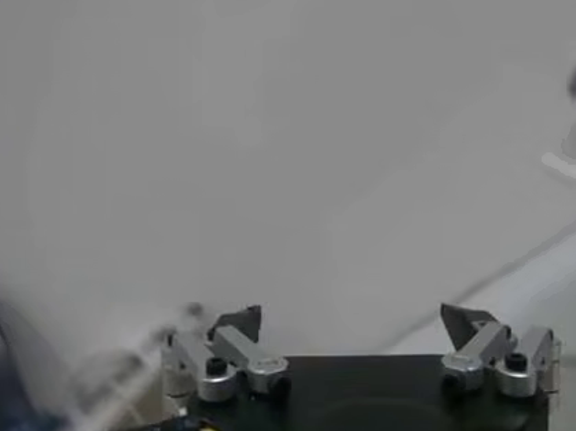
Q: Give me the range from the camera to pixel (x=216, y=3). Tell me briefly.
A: Roughly 616 millimetres.
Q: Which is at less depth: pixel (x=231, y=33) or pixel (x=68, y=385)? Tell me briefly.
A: Pixel (x=231, y=33) sits closer.
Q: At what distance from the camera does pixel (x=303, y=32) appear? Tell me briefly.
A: It's about 600 millimetres away.
